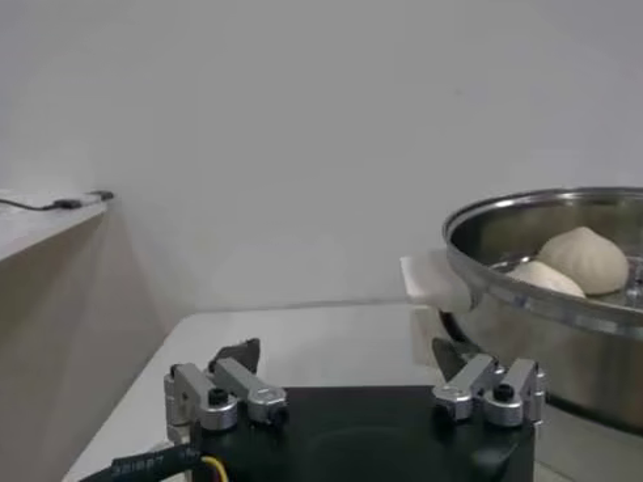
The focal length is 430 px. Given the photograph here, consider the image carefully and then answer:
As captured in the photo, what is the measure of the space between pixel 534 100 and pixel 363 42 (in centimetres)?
25.8

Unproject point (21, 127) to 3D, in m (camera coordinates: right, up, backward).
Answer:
(-0.460, 0.174, -0.659)

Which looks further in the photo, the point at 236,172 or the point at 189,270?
the point at 189,270

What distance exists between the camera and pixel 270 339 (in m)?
0.634

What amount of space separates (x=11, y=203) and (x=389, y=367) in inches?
23.01

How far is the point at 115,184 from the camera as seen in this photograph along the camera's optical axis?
2.227ft

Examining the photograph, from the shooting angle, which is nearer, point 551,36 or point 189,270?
point 551,36

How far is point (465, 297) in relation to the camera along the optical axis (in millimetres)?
297

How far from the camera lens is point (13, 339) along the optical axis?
2.532 ft

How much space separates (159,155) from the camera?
0.662 metres

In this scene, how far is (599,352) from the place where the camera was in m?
0.224

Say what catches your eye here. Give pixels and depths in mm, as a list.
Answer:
- steamer (584, 328): 225 mm

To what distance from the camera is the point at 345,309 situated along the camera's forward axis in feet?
2.299

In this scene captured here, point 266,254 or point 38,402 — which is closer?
point 266,254

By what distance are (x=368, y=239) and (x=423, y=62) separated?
27.0cm

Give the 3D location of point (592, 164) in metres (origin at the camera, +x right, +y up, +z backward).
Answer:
(0.404, 0.114, -0.634)

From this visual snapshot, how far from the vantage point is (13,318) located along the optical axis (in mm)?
758

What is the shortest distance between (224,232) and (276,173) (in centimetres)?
13.0
